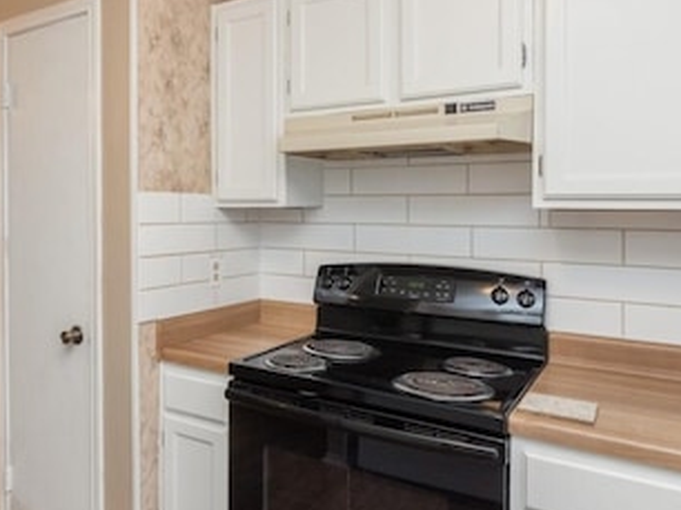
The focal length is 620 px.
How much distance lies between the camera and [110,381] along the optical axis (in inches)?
77.7

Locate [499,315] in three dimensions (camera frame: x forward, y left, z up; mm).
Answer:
(2077, -455, -173)

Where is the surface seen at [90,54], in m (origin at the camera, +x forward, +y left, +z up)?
(1.89, 0.84, 0.67)

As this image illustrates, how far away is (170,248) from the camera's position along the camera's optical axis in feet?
6.68

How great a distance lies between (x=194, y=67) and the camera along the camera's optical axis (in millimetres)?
2099

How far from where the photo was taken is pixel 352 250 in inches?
92.6

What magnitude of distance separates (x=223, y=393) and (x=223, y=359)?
0.10 meters

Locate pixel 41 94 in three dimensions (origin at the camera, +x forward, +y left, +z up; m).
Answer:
(2.03, 1.09, 0.58)

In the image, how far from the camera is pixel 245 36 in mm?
2084

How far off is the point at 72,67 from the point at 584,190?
5.23 ft

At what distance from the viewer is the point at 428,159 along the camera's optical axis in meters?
2.21

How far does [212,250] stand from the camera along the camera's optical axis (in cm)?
225

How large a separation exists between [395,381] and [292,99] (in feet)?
3.12

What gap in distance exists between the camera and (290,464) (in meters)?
1.76

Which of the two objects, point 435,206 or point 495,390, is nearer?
point 495,390

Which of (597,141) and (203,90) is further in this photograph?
(203,90)

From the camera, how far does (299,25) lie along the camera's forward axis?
199 centimetres

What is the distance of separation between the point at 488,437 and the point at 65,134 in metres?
1.57

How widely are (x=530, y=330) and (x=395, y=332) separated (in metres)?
0.41

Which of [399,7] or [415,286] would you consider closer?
[399,7]

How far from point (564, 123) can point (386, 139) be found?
440mm
